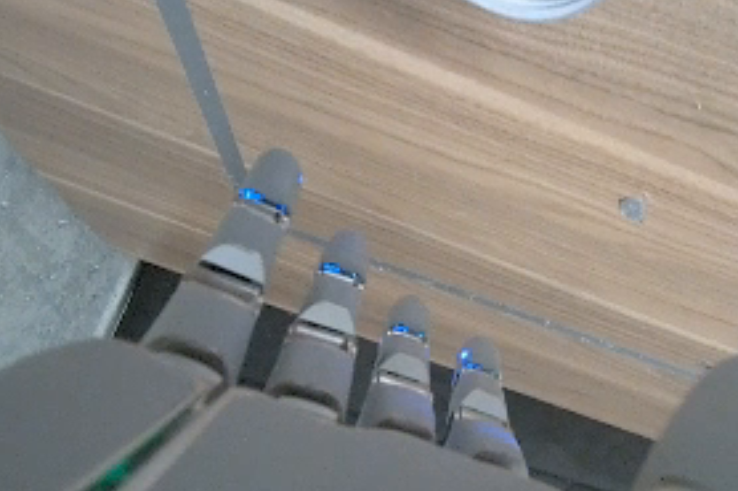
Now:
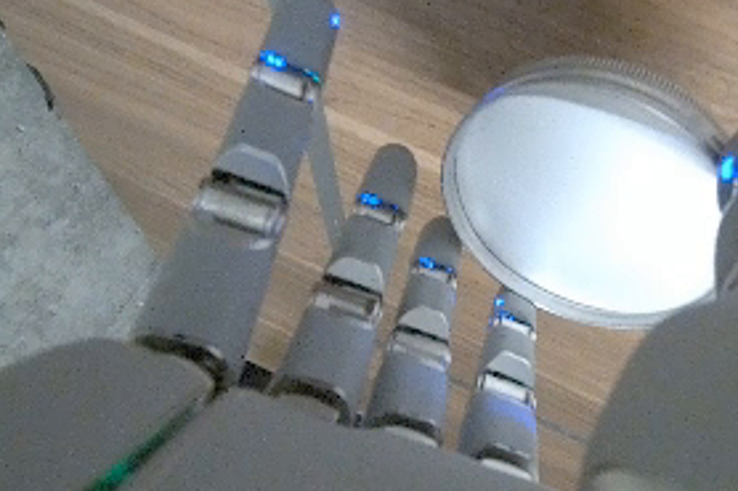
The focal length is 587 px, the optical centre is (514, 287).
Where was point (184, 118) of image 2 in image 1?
out of view
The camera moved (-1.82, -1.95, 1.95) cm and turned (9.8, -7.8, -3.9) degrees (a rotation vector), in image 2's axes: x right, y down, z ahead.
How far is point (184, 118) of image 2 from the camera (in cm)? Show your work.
Same point in image 1: out of view, so can't triangulate
Estimated depth ≈ 41.6 cm
